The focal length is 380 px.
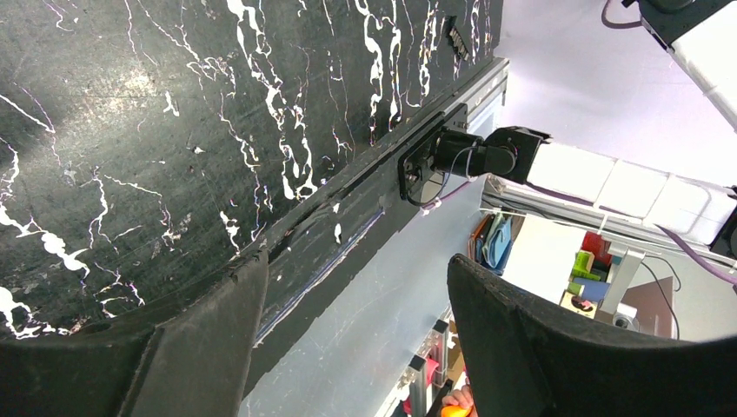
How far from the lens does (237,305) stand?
4.54 inches

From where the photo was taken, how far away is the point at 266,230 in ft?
1.092

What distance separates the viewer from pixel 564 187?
44.9cm

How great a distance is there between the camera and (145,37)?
208 millimetres

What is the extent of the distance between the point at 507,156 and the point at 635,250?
480mm

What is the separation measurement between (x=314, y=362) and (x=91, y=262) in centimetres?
31.0

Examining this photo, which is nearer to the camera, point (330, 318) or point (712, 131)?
point (330, 318)

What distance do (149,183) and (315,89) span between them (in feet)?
0.528

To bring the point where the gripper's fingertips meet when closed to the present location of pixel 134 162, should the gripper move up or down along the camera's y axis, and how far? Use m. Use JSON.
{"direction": "up", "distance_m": 0.048}

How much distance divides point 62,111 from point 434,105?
437 millimetres

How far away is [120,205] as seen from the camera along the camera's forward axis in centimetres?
22.5

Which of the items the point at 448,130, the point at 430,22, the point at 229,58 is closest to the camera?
the point at 229,58

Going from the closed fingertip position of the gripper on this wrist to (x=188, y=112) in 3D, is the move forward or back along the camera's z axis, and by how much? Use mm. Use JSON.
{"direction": "forward", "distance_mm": 93}

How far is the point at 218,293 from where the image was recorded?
100 mm

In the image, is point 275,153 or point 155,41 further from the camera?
point 275,153

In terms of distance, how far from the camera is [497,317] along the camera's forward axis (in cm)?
9.6

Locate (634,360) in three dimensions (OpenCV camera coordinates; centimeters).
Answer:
(3.5, 1.9, 4.8)

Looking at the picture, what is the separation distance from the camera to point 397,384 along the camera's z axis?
0.778 metres

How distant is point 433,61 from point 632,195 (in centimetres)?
28.3

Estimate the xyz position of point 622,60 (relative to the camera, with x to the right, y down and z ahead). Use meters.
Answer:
(0.417, -0.242, 0.592)

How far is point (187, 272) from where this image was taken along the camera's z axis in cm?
27.8

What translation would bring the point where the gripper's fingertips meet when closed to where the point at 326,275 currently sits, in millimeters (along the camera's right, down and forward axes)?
(-38, 55, 279)

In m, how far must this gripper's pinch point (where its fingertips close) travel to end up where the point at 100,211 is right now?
0.165

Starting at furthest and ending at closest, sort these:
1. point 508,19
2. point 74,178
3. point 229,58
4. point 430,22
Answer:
1. point 508,19
2. point 430,22
3. point 229,58
4. point 74,178

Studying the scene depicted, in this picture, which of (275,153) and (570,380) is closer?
(570,380)

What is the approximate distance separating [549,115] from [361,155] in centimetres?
48.5

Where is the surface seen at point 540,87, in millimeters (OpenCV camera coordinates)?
(335, -234, 700)
